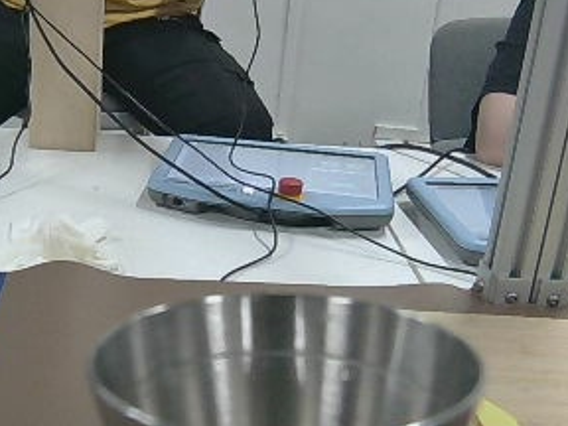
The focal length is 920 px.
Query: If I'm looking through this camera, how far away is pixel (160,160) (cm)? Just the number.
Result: 125.6
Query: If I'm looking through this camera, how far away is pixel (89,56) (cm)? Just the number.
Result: 121.9
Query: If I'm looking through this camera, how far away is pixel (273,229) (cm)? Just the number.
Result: 103.8
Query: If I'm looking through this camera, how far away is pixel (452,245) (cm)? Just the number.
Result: 105.0
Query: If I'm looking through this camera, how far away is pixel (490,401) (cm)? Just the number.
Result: 55.7
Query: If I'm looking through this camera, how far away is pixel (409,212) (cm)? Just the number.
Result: 116.8
